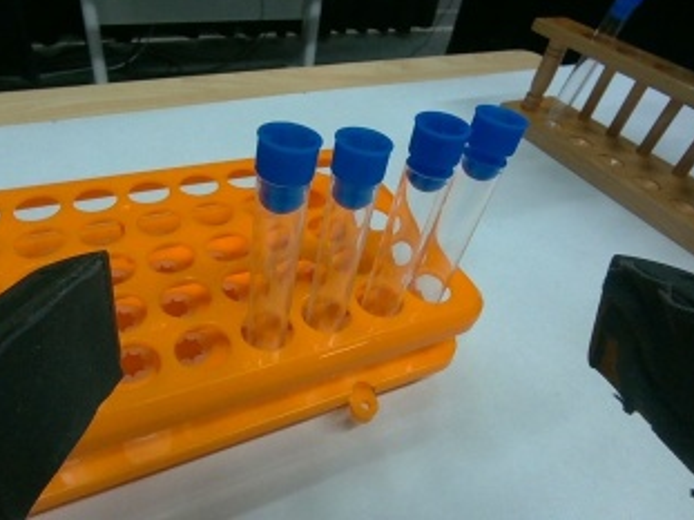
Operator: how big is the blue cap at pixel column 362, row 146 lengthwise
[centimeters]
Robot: 2.2 centimeters
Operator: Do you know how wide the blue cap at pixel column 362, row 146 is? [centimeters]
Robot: 1.4 centimeters
